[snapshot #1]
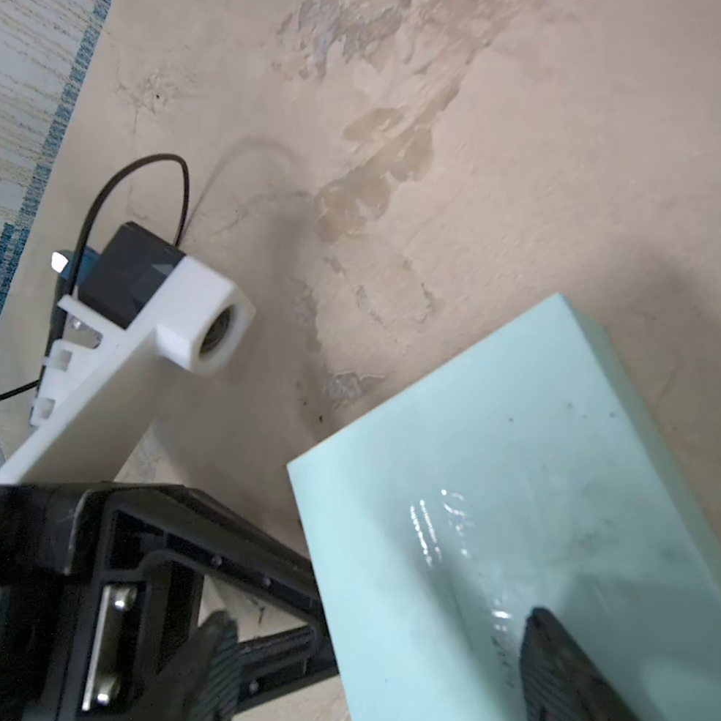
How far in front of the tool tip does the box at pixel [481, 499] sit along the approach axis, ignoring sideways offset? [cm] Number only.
2.6
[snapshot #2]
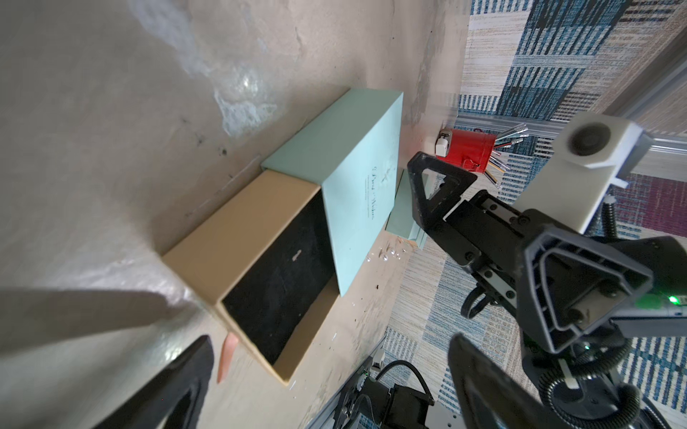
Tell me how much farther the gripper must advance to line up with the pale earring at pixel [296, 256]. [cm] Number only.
2.6
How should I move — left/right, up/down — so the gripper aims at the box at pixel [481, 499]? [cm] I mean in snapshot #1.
right: 2.4 and up: 1.1
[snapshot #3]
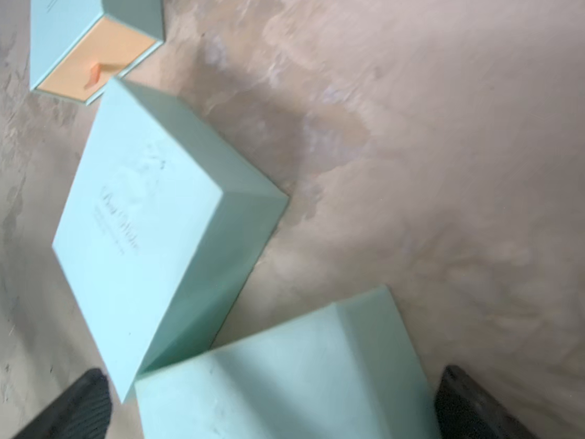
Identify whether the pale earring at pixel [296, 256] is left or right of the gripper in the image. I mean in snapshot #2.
left
